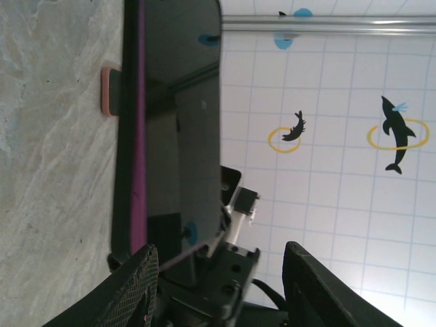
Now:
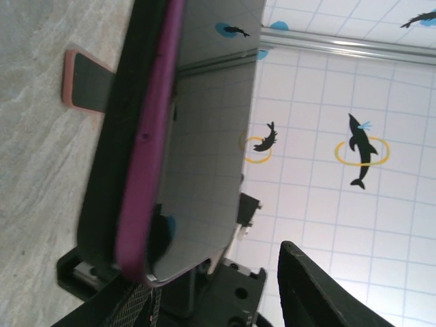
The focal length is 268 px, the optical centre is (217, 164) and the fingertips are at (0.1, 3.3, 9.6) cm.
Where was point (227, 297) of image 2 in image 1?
[224, 272]
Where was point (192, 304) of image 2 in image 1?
[194, 278]
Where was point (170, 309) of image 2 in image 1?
[179, 282]
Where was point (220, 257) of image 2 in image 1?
[218, 243]
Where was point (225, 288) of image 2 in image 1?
[226, 268]
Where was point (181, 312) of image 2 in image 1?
[187, 284]
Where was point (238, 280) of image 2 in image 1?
[235, 259]
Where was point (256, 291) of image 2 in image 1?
[247, 266]
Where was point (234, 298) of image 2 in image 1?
[229, 272]
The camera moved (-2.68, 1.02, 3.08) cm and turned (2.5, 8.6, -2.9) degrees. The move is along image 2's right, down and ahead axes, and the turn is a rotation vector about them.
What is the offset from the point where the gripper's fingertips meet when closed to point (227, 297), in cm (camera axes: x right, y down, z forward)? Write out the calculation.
In image 1: (224, 272)
Lens distortion: small
Corrected for the turn = (224, 272) rotated by (-2.5, -8.6, 2.9) degrees = (177, 286)
Disparity in x = 177 − 227 = -50 px
Pixels from centre = 177 − 217 = -40 px
Depth = (focal length × move right − pixels from centre × move ahead) / disparity = (268 × (-2.68) − (-40) × 3.08) / (-50) = (-718.24 − (-123.2)) / (-50) = -595.04 / (-50) = 11.9 cm
Right of the camera = (x − centre x) × depth / focal length = (227 − 217) × 11.9 / 268 = 0.4 cm
Down from the camera = (y − centre y) × depth / focal length = (297 − 164) × 11.9 / 268 = 5.9 cm
From the fingertips = (right, down, depth) − fingertips = (0.4, 5.9, 11.9) − (0.1, 3.3, 9.6) = (0.3, 2.6, 2.3) cm
Between the fingers? no
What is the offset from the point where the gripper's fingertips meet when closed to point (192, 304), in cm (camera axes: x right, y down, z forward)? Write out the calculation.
In image 1: (194, 278)
Lens distortion: small
Corrected for the turn = (194, 278) rotated by (-2.5, -8.6, 2.9) degrees = (145, 293)
Disparity in x = 145 − 192 = -47 px
Pixels from centre = 145 − 217 = -72 px
Depth = (focal length × move right − pixels from centre × move ahead) / disparity = (268 × (-2.68) − (-72) × 3.08) / (-47) = (-718.24 − (-221.76)) / (-47) = -496.48 / (-47) = 10.6 cm
Right of the camera = (x − centre x) × depth / focal length = (192 − 217) × 10.6 / 268 = -1.0 cm
Down from the camera = (y − centre y) × depth / focal length = (304 − 164) × 10.6 / 268 = 5.5 cm
From the fingertips = (right, down, depth) − fingertips = (-1.0, 5.5, 10.6) − (0.1, 3.3, 9.6) = (-1.1, 2.2, 1.0) cm
Between the fingers? no
